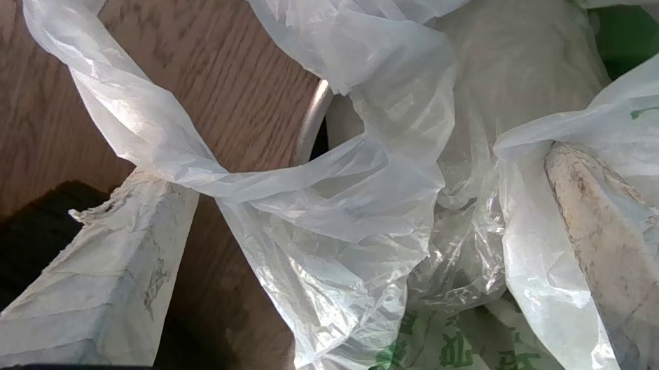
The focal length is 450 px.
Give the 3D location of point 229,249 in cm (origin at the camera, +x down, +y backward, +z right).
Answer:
(7.0, -49.3, -10.9)

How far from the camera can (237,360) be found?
539 mm

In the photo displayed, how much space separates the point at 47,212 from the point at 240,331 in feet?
0.803

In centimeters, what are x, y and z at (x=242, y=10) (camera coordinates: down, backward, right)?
(-16.0, -41.2, -8.0)

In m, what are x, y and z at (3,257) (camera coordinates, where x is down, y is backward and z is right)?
(0.053, -0.338, -0.242)

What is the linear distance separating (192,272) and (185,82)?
0.686 ft

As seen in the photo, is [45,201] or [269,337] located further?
[269,337]

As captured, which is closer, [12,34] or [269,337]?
[12,34]

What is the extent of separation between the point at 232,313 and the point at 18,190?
0.278 m

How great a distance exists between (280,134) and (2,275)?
24.3cm

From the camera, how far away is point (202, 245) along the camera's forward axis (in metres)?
0.494

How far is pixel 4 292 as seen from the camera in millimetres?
284

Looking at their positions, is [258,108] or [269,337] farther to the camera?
[269,337]

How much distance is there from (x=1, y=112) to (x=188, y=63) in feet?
0.743

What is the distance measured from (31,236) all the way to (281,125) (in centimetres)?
22.7

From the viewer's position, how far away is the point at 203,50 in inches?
16.65

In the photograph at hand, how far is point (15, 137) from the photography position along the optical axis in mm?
495

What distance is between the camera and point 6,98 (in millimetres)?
474

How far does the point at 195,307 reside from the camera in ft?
1.701

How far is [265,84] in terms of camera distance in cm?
42.8

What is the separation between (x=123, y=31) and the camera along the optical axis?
1.380ft
